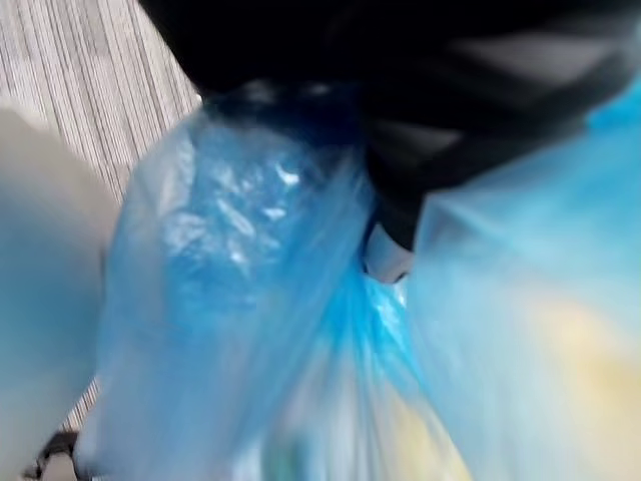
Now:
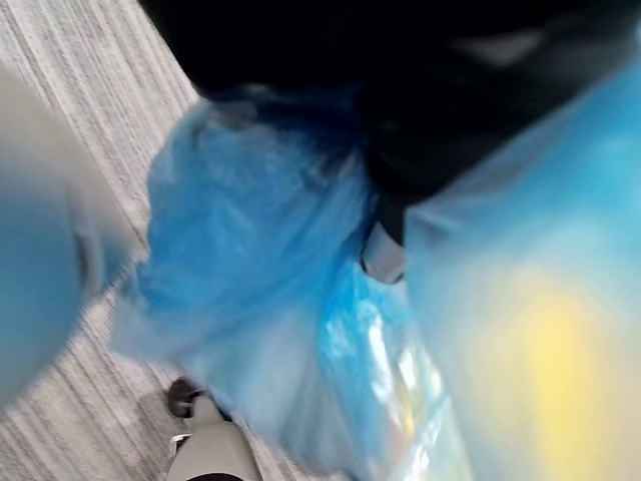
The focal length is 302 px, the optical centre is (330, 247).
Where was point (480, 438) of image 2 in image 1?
out of view
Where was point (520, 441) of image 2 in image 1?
out of view
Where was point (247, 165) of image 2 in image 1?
moved
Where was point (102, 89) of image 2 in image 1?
hidden
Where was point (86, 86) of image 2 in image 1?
hidden
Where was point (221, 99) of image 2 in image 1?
on the gripper
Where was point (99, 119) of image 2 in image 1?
hidden
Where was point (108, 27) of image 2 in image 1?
hidden
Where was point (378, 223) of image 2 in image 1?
on the gripper
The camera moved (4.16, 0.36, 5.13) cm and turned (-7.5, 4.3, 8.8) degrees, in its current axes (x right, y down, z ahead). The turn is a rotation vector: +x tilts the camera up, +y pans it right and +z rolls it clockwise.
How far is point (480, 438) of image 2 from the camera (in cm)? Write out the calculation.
Match in image 1: out of view, so can't triangulate
Depth ~ 14.7 cm
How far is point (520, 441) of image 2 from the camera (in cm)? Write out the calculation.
Match in image 1: out of view, so can't triangulate
Depth ~ 14.8 cm
